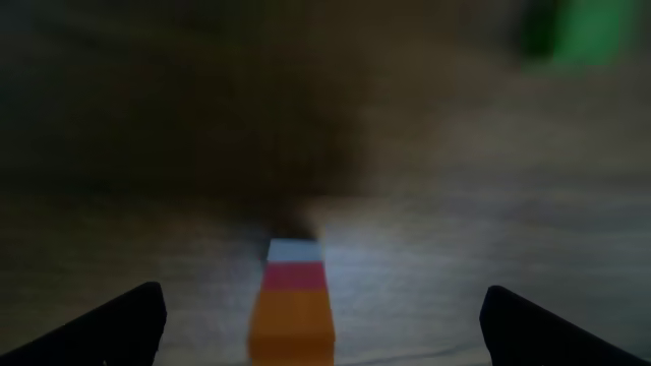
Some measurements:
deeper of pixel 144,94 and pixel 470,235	pixel 470,235
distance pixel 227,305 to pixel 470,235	13.5 cm
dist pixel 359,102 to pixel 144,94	10.1 cm
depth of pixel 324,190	16.6 cm
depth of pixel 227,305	17.4 cm
